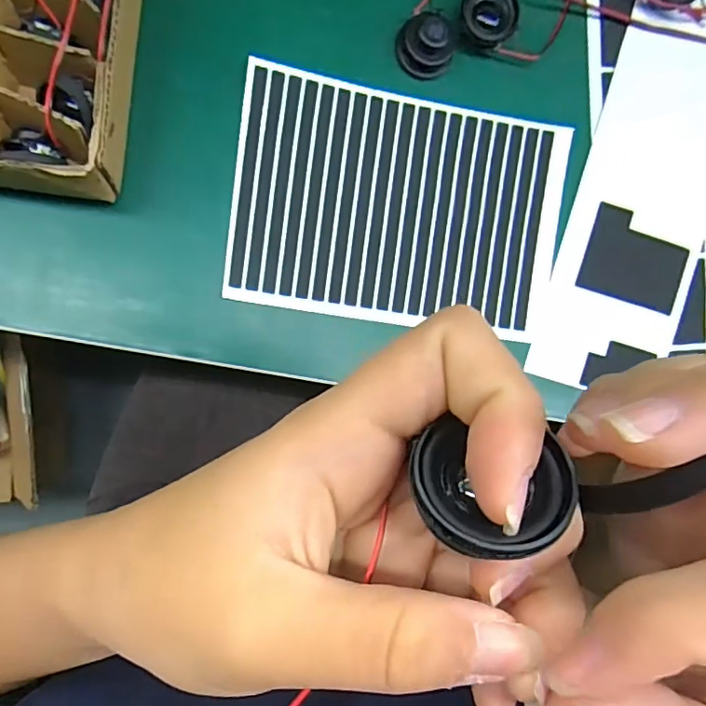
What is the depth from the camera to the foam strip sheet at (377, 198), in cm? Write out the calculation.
Edges: (234, 178), (556, 229)
Actual span across the line of sight ≈ 17.8 cm
Span in pixels = sqrt((556 - 234)^2 + (229 - 178)^2) = 326 px
Focal length ≈ 550 px
Depth = focal length * actual span / span in pixels = 550 * 17.8 / 326 = 30.0 cm
